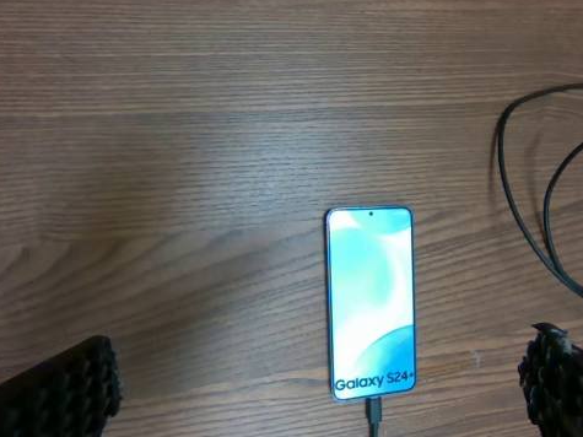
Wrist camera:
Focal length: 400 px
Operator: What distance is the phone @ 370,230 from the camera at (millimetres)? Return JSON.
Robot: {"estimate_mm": 328}
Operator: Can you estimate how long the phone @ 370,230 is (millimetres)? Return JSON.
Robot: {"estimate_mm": 156}
